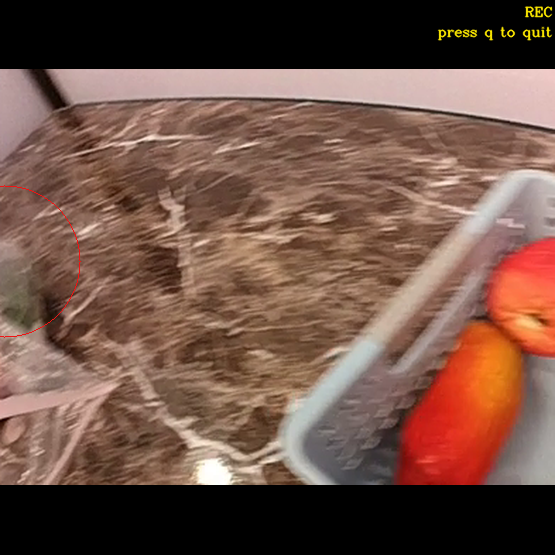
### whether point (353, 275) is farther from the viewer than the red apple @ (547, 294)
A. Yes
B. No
A

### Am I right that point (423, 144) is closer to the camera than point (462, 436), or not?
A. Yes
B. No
B

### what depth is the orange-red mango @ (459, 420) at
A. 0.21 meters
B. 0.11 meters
A

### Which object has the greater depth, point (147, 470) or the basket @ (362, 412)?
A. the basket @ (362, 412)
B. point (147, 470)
B

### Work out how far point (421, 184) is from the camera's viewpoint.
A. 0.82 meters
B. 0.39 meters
B

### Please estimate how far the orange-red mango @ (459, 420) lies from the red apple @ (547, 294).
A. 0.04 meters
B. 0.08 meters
B

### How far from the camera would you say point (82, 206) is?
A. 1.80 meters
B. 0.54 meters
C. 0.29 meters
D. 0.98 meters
B

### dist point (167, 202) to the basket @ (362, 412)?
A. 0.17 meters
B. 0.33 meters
B

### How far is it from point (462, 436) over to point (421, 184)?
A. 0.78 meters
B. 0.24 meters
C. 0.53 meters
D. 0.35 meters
B

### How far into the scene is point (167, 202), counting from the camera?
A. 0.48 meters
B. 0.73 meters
A

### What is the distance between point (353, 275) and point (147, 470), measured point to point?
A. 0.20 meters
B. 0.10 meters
A

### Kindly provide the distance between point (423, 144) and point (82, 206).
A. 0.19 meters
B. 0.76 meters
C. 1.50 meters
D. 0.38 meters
D

